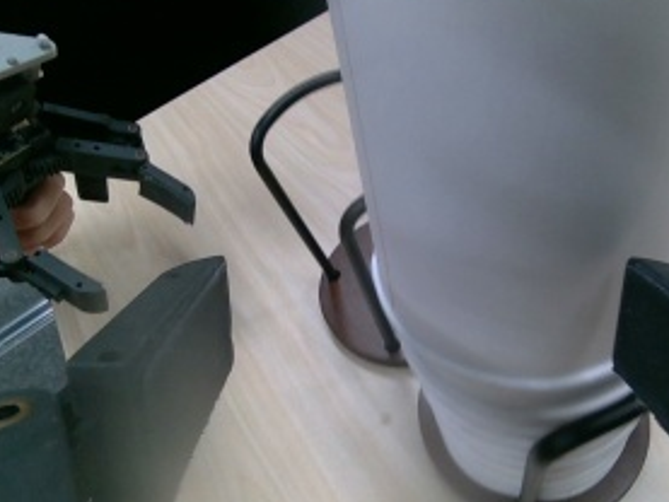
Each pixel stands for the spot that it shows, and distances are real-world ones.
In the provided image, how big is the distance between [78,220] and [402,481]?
0.36 metres

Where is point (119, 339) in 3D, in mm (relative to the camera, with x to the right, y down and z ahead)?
(-28, 12, 71)

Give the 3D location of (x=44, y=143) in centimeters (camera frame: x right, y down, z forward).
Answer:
(-15.6, -5.8, 29.6)

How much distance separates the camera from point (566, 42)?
8.3cm

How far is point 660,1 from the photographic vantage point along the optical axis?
0.08 metres

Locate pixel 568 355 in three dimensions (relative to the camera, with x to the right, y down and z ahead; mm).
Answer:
(59, 26, 127)

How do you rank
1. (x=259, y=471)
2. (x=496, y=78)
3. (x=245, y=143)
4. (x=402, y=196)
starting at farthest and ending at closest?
(x=245, y=143), (x=259, y=471), (x=402, y=196), (x=496, y=78)

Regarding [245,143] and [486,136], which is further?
[245,143]

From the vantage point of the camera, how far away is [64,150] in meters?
0.30

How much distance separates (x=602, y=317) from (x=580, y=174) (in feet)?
0.12

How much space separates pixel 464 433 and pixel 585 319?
0.08 meters

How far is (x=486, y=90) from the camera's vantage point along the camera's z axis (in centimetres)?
9.1

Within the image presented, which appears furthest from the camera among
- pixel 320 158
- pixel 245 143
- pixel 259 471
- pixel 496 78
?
pixel 245 143

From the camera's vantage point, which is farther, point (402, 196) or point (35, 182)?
point (35, 182)

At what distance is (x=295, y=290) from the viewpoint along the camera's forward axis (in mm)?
348

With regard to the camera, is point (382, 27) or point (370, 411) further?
point (370, 411)

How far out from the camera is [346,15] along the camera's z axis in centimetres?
10.1

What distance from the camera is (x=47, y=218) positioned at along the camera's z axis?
1.080 ft

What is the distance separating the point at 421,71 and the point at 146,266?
35.1cm

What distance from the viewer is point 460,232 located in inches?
4.48

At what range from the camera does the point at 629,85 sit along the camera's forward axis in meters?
0.09
